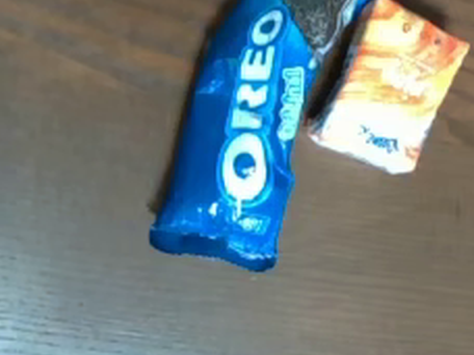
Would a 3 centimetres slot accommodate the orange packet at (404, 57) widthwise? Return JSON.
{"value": false}
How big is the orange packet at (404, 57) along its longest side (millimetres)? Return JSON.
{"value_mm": 72}
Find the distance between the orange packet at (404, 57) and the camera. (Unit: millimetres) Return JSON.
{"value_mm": 315}
